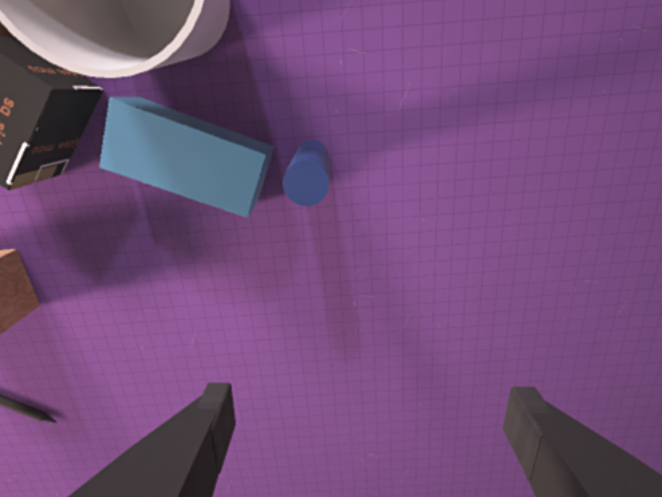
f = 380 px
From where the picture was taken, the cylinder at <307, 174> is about 0.17 meters away.
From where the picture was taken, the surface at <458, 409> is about 0.34 meters away.
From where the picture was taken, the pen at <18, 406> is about 0.33 meters away.
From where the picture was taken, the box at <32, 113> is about 0.20 meters away.
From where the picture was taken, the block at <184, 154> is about 0.22 meters away.
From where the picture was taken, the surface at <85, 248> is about 0.28 meters away.
